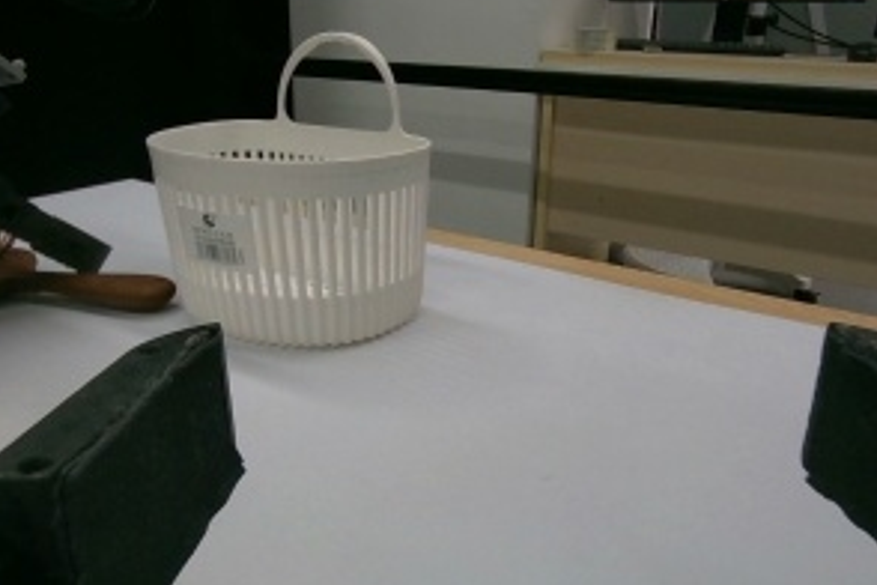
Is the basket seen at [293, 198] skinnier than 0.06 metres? no
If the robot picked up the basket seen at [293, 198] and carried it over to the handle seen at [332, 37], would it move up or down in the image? up
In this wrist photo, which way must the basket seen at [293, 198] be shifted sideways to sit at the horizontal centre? right
